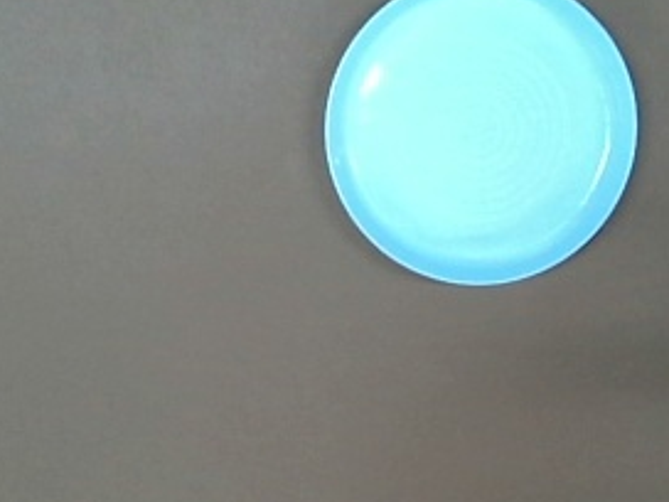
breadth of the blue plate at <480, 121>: 18.5 centimeters.
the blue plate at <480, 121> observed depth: 58.2 centimeters.
